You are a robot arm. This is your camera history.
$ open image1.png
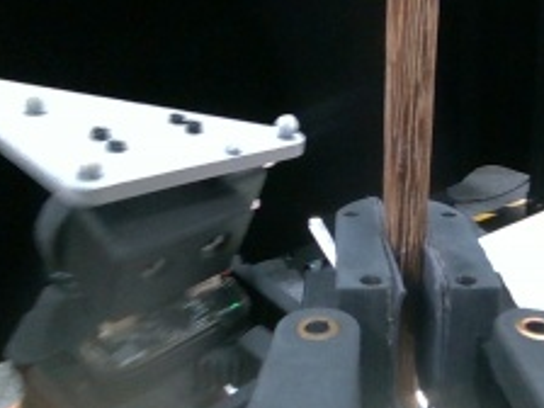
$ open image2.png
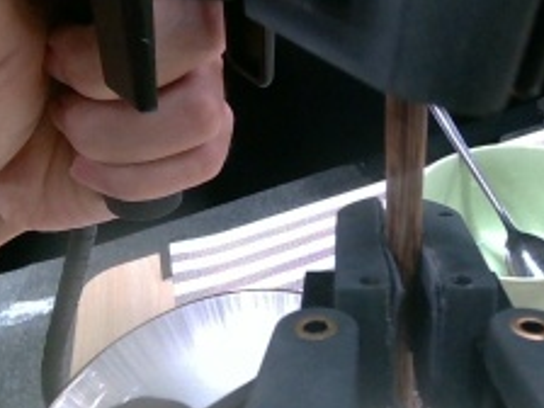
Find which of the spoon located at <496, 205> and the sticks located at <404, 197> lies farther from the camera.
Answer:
spoon
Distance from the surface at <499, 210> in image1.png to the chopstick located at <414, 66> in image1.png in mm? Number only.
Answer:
1778
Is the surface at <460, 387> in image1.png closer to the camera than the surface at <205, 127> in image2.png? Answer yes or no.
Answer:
Yes.
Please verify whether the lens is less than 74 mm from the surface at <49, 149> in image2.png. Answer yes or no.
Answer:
No.
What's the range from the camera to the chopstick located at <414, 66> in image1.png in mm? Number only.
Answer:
81
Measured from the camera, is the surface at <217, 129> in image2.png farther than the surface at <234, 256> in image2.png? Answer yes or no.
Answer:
No.
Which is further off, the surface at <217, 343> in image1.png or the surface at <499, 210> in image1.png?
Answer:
surface at <499, 210> in image1.png
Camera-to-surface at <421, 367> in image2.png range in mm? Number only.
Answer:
83
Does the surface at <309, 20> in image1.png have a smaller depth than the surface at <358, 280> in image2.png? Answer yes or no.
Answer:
No.
